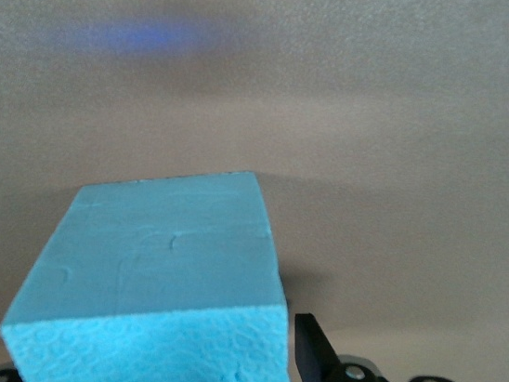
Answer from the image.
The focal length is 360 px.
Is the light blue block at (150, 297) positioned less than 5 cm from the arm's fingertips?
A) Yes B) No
B
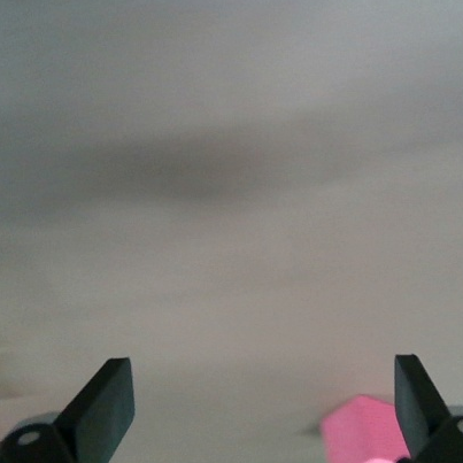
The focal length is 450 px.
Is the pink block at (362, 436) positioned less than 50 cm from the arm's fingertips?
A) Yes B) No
A
